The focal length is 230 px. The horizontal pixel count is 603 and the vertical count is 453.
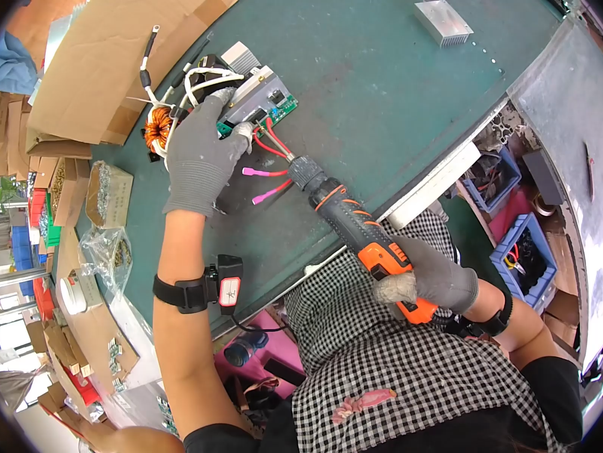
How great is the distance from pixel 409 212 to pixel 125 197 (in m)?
0.48

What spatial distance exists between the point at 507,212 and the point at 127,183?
3.348 ft

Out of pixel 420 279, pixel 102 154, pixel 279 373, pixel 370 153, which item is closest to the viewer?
pixel 420 279

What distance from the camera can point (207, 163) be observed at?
202 millimetres

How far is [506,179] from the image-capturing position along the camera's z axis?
1.702 feet

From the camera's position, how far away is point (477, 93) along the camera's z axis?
0.20 metres

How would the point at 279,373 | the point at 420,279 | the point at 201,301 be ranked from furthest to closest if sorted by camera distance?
the point at 279,373 → the point at 201,301 → the point at 420,279

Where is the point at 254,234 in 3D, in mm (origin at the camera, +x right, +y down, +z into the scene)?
(-60, 11, 294)

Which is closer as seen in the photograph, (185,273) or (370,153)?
(185,273)

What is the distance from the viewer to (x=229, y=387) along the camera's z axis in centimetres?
74.7

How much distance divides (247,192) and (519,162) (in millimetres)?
868

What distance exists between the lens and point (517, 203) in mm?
525

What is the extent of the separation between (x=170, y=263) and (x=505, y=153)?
84.5 cm

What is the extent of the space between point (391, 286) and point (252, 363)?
82.1 centimetres

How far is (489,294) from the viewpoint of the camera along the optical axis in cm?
18.9

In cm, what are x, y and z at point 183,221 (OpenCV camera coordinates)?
(-11.1, -0.4, 19.8)

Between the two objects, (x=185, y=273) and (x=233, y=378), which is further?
(x=233, y=378)

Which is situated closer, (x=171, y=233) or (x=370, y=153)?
(x=171, y=233)

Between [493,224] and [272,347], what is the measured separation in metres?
0.86

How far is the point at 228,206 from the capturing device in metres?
0.30

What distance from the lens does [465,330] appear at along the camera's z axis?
0.22 metres

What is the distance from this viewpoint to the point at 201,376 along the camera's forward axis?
0.683 feet

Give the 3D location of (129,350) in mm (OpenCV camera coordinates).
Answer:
(-424, 311, 396)
